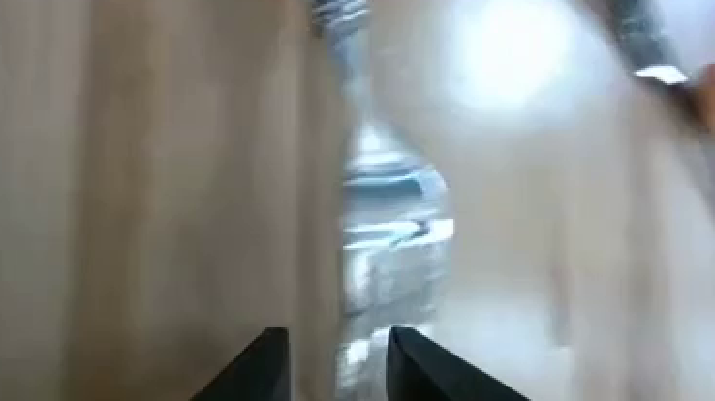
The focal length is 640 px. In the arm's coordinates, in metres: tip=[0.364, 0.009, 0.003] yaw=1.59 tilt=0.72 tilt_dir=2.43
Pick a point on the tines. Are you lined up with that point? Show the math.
Tines: pixel (378, 268)
Spot straight below the gripper: (306, 363)
Error right in the image: about 0.010 m
Error up in the image: about 0.019 m
Image right, in the arm's axes = (cos(yaw), sin(yaw)) = (cos(1.59), sin(1.59)) = (-0.019, 1.000)
Image up, in the arm's axes = (-sin(yaw), cos(yaw)) = (-1.000, -0.019)
Move = error right * image right + error up * image up = 0.010 * (-0.019, 1.000) + 0.019 * (-1.000, -0.019) = (-0.019, 0.010) m
Target = tip + move = (0.364, 0.009) + (-0.019, 0.010) = (0.345, 0.019) m
Length of the move = sqrt((-0.019)^2 + 0.010^2) = 0.021 m
Lined up (within 0.02 m)? 0.021 >= 0.02, so no
